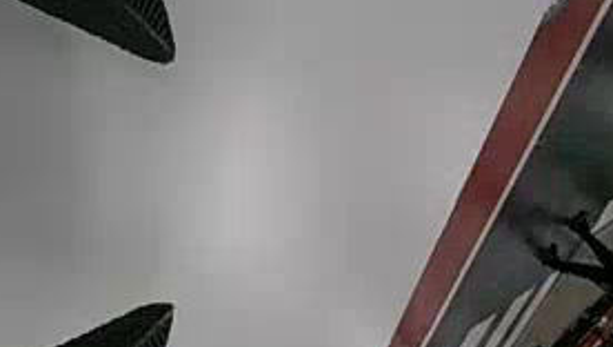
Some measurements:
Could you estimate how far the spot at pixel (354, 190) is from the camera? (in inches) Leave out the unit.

14

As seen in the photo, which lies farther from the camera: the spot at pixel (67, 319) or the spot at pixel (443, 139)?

spot at pixel (443, 139)

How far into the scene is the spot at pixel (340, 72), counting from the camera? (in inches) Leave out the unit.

11

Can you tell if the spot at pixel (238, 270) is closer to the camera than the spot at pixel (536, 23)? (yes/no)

Yes

